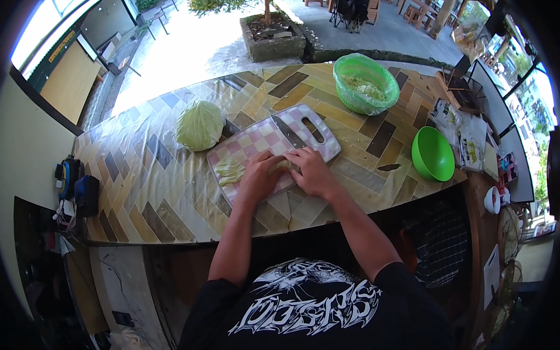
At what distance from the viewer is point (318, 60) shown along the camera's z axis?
7.213 ft

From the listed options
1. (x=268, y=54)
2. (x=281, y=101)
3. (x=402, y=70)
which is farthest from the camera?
(x=268, y=54)

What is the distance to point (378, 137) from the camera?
55.5cm

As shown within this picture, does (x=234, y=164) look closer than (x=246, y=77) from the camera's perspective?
Yes

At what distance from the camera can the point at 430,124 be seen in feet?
1.904

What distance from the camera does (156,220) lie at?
47.5cm

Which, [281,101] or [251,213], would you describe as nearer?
[251,213]

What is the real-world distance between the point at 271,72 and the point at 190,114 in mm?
360

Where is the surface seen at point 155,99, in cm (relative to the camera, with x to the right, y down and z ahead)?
(-53.9, -32.5, 63.1)

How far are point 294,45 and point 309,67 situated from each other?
5.375 ft

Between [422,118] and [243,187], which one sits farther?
[422,118]

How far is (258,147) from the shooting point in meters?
0.538

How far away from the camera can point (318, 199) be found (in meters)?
0.497

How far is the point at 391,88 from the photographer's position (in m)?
0.508

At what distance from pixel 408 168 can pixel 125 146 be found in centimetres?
106.6

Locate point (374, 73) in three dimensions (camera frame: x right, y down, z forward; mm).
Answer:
(336, -358, 536)

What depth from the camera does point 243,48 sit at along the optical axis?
2127 mm

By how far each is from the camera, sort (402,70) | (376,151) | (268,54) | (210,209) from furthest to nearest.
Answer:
(268,54)
(402,70)
(376,151)
(210,209)

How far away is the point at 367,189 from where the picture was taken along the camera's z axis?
50.4 centimetres

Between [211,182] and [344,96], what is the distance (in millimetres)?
466

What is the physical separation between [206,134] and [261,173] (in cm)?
20.1

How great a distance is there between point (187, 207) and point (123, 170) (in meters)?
0.352

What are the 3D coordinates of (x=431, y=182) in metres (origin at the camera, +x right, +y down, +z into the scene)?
(0.539, 0.027, 0.505)
